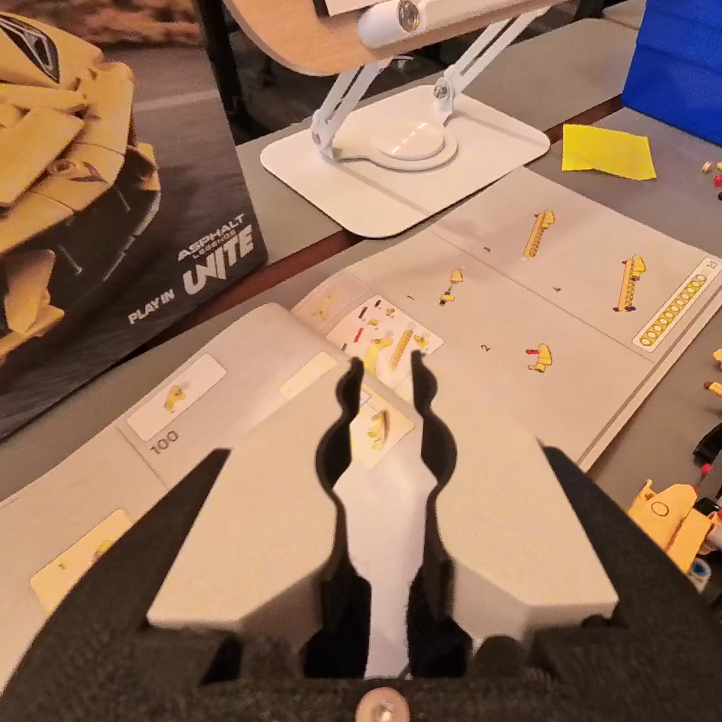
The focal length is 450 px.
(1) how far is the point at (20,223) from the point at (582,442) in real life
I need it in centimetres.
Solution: 27.8 cm
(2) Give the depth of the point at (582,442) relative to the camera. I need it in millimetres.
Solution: 223 mm
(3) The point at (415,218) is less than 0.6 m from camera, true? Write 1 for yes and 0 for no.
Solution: 1
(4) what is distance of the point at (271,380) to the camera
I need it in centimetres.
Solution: 24.4 cm
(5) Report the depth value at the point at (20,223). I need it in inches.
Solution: 8.4 in
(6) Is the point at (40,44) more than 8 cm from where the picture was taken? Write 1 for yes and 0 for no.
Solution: 1
